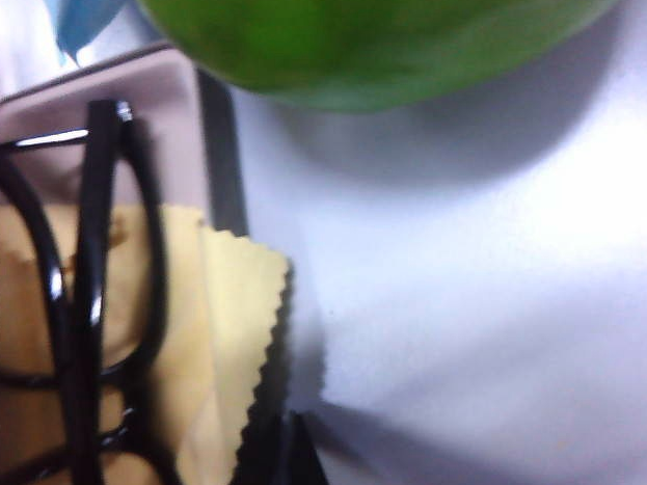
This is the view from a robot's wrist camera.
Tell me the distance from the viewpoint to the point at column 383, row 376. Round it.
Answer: 10 cm
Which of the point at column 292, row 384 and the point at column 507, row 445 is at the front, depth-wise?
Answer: the point at column 507, row 445
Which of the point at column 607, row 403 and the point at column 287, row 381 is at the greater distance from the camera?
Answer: the point at column 287, row 381
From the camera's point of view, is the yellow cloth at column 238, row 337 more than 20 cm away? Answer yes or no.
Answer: no
